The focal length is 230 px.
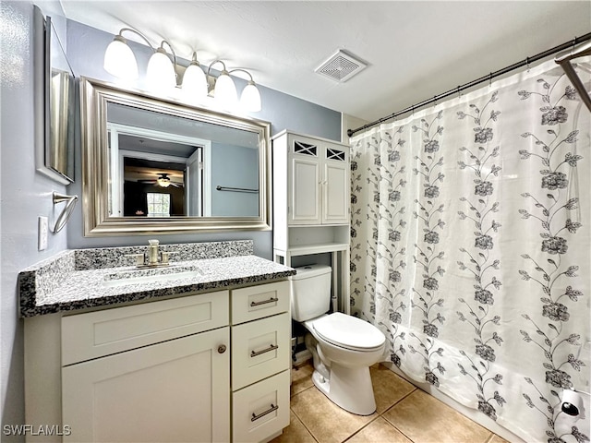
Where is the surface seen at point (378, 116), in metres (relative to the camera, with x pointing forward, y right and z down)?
(2.11, 0.76, -0.96)

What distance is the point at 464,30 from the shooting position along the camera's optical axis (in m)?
1.14

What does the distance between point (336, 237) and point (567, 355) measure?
137cm

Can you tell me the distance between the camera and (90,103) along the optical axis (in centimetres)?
113

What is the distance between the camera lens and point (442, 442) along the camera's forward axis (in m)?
1.17

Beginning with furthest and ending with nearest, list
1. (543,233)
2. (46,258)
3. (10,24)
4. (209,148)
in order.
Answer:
(209,148) > (543,233) > (46,258) > (10,24)

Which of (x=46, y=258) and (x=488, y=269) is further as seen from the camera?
(x=488, y=269)

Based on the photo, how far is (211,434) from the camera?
95cm

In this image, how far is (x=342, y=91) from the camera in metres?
1.70

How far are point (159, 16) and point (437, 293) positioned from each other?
210cm

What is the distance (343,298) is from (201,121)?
1657 millimetres

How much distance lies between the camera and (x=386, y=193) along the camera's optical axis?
68.1 inches

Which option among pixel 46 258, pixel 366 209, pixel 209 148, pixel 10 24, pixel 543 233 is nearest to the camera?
pixel 10 24

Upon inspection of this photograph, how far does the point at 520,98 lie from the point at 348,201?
42.3 inches

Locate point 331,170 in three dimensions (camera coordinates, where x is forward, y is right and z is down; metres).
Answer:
(1.76, 0.28, -0.39)

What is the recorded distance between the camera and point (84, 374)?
74 centimetres

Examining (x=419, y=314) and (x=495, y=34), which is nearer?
(x=495, y=34)

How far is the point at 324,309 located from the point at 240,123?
146 cm

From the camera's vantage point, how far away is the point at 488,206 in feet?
4.03

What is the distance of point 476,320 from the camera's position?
127cm

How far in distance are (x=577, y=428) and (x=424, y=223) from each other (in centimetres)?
108

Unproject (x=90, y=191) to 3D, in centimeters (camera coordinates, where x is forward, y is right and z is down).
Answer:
(113, -100, -15)

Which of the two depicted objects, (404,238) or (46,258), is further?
(404,238)
